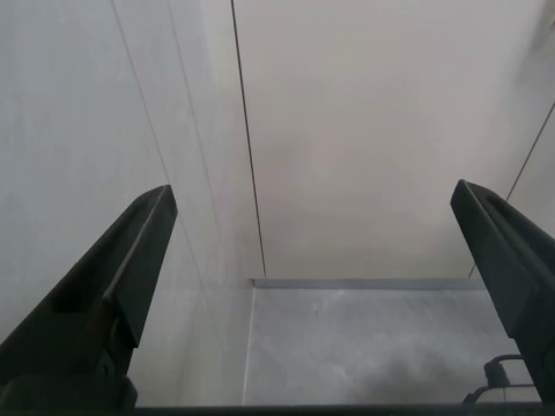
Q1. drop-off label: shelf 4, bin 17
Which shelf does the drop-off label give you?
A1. The label gives shelf 4.

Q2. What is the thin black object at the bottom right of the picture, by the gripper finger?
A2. A black cable

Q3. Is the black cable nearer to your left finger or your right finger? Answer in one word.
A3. Right

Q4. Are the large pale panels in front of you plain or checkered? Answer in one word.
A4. Plain

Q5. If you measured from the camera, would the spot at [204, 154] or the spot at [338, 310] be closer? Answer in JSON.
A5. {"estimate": "spot at [204, 154]"}

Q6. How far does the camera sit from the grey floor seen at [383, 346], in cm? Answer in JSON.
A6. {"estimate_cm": 72.7}

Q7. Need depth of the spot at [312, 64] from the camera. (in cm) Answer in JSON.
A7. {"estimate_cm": 53.6}

